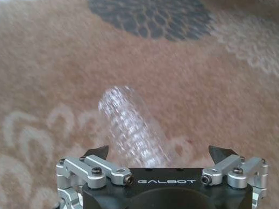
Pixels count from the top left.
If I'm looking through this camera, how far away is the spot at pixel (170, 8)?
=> Approx. 54.5cm.
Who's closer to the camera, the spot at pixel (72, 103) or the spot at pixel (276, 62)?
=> The spot at pixel (72, 103).
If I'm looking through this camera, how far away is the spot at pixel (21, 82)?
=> Approx. 32.3cm.
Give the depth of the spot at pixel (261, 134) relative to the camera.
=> Approx. 31.9cm.
